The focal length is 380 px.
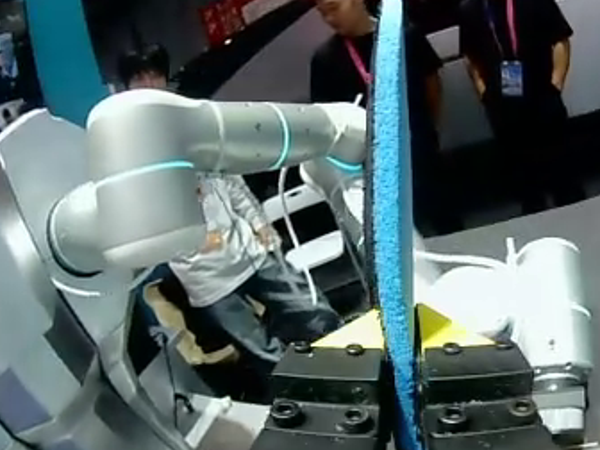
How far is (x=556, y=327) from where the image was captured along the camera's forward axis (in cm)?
33.5

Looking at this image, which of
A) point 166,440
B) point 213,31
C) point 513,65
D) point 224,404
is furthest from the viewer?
point 213,31

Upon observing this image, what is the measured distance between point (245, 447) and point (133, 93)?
0.88 m

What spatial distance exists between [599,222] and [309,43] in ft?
8.08

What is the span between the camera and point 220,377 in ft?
6.03

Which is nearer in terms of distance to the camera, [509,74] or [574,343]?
[574,343]

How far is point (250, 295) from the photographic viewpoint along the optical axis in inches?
59.83

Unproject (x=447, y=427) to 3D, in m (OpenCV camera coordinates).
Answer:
(0.027, 0.044, 0.067)

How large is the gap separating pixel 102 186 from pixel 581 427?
1.729ft

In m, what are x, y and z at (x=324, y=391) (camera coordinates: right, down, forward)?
(0.004, 0.039, 0.083)

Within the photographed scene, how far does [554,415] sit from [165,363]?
113.4 cm

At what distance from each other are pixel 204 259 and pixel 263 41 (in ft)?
7.25

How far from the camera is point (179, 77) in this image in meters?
3.47

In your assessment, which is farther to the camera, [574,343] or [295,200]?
[295,200]

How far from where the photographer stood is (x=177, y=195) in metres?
0.38

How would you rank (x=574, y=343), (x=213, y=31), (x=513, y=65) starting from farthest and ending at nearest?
1. (x=213, y=31)
2. (x=513, y=65)
3. (x=574, y=343)

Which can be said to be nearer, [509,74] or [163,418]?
[163,418]

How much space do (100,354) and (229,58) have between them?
299.3 cm

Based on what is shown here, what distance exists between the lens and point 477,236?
863 mm

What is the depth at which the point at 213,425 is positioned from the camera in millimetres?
1003

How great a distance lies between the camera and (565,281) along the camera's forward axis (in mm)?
367

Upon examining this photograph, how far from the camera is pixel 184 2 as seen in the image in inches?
191.88

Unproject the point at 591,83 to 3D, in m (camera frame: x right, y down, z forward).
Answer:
(1.816, -0.878, 1.745)
